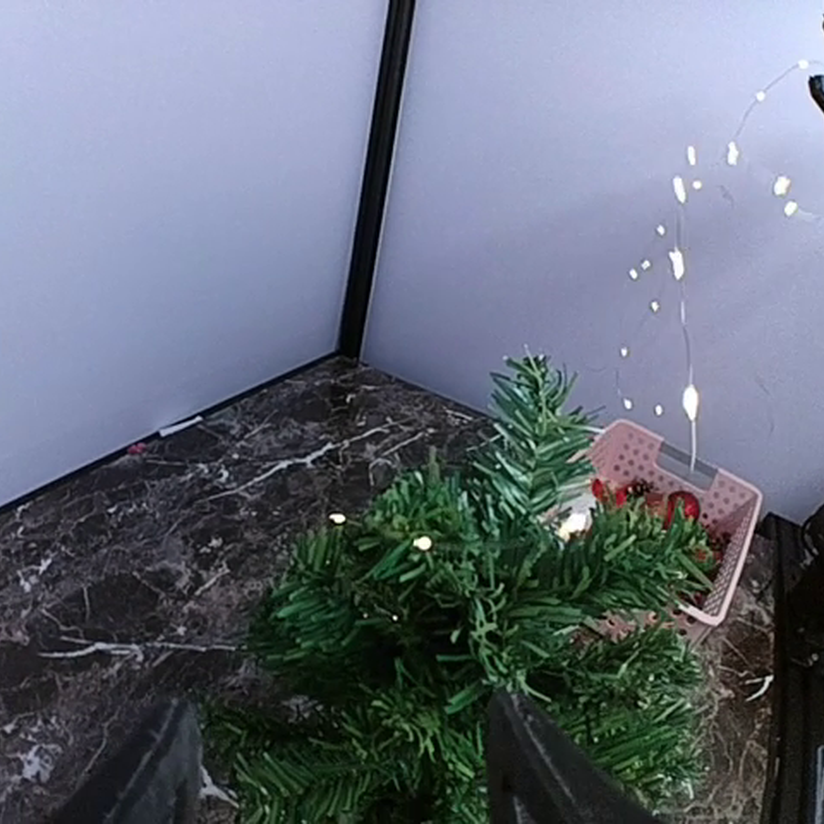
So if I just push forward from here, do I pass within 4 centimetres of the tree near (483,601)?
=> No.
Teleop check — nudging the hand 4 centimetres forward, would it still be short of the tree near (483,601)?
=> Yes.
